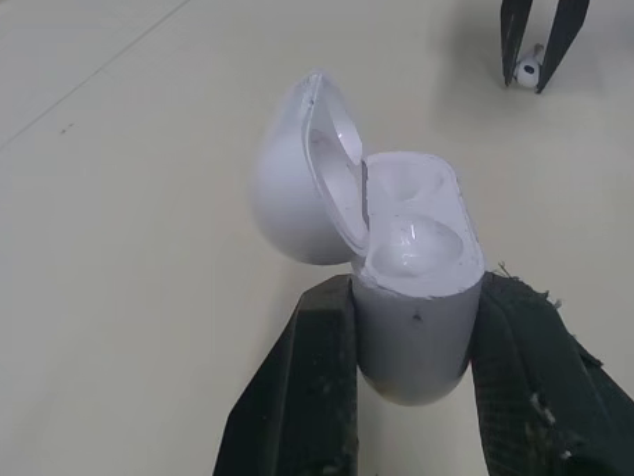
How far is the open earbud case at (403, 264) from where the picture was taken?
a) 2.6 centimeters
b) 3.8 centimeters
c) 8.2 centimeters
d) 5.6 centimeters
c
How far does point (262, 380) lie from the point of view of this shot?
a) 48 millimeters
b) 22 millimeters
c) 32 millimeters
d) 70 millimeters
d
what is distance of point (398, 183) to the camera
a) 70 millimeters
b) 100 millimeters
b
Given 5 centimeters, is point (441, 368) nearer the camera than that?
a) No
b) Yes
a
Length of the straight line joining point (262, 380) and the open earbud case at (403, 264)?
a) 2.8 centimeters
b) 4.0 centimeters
a
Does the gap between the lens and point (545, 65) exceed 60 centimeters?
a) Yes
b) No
b
